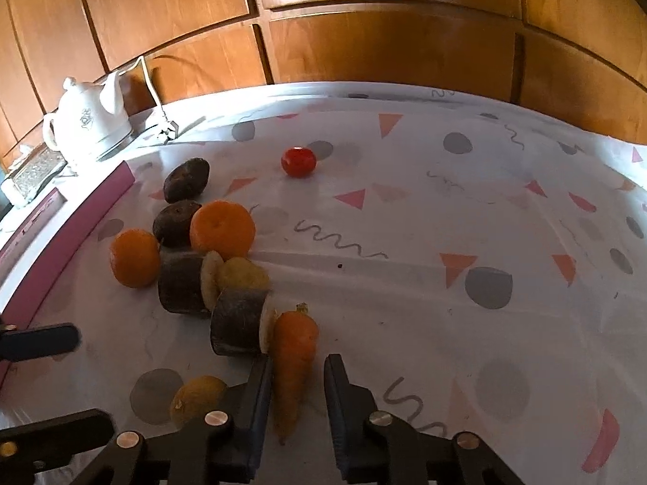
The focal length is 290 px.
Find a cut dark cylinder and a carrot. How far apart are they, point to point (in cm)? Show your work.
Cut dark cylinder: at (244, 314), depth ≈ 11.7 cm
Carrot: at (294, 339), depth ≈ 12.1 cm
Difference across the image ≈ 2.3 cm
Depth difference = 12.1 − 11.7 = 0.4 cm
Straight-line distance = √(difference across the image² + depth difference²) = √(2.3² + 0.4²) = 2.3 cm
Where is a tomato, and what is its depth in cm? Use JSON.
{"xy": [299, 161], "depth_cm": 23.0}
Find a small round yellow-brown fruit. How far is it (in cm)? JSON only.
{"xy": [201, 395], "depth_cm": 10.6}
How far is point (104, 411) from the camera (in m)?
0.12
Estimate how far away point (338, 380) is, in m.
0.10
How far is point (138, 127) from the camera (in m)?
0.47
